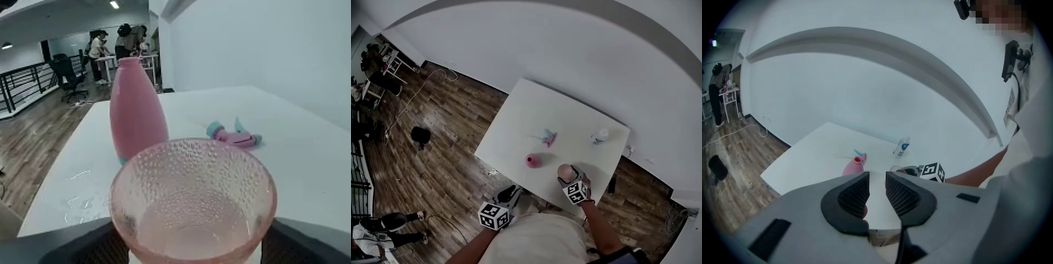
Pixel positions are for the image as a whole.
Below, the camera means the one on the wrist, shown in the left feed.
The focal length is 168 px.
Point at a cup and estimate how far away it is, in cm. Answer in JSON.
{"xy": [192, 209], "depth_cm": 10.3}
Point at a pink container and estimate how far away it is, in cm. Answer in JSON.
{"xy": [136, 115], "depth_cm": 20.8}
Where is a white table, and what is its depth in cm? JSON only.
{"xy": [306, 156], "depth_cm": 25.4}
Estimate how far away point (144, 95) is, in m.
0.21
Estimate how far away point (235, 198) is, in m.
0.09
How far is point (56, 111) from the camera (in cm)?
279.6
